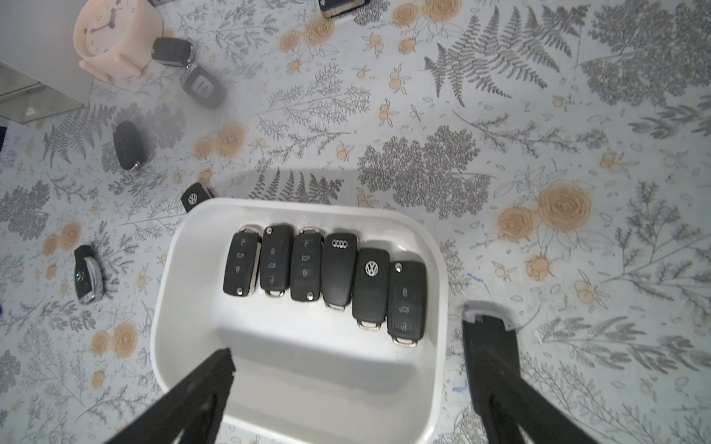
Prompt: If the silver-trimmed car key at column 245, row 247 and the slim dark key at column 408, row 272 got mixed up and traded places, where would the silver-trimmed car key at column 245, row 247 sit relative to the slim dark key at column 408, row 272 afterward, left or right?
Response: right

Prompt: Relative to the slim dark key at column 408, row 272, which way, right or left in the camera view, is the gripper's sideways misalignment?
Response: left

